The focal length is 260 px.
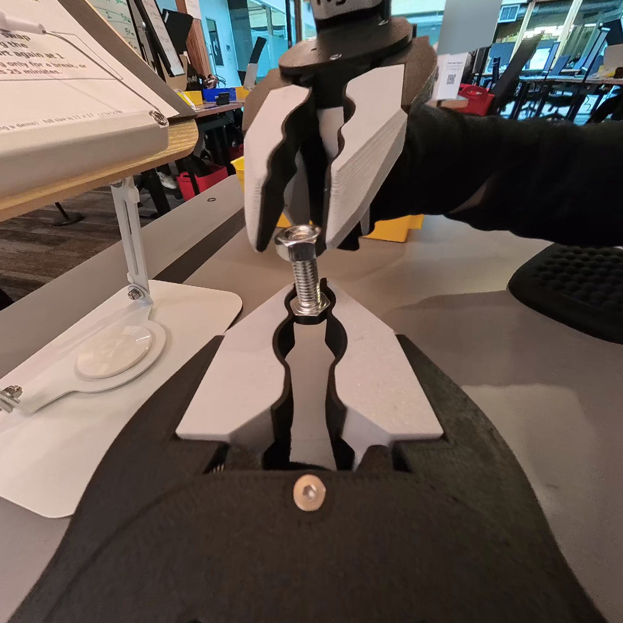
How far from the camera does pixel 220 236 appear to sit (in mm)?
444

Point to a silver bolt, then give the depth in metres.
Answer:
(305, 279), 0.104 metres

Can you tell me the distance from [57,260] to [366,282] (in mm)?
2403

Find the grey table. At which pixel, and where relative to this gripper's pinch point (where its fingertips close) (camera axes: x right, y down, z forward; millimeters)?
(472, 337), offset (158, 41, 105)

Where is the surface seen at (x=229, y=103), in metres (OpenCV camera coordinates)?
(-0.773, -1.960, 2.465)

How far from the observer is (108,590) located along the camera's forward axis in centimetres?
3.9

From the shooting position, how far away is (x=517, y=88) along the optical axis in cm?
436.9

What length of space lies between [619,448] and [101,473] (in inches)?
11.38

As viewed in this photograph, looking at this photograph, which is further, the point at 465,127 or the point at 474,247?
the point at 474,247

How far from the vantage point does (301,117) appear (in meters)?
0.125

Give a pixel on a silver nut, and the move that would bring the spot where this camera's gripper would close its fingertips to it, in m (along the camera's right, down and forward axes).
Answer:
(310,306), offset (0.000, 0.013, -0.042)

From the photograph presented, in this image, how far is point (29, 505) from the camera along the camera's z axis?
0.163m

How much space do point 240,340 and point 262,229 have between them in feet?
0.136

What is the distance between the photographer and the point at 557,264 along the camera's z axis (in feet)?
1.000

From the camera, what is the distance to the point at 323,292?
12.6cm

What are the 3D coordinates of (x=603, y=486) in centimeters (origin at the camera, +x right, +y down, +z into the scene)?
(18.1, 10.9, 16.2)

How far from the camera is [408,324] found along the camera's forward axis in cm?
27.3

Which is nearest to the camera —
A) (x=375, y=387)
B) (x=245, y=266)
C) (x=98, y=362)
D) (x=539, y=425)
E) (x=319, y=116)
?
(x=375, y=387)

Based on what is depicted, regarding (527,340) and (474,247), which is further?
(474,247)

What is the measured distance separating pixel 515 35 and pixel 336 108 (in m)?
7.505
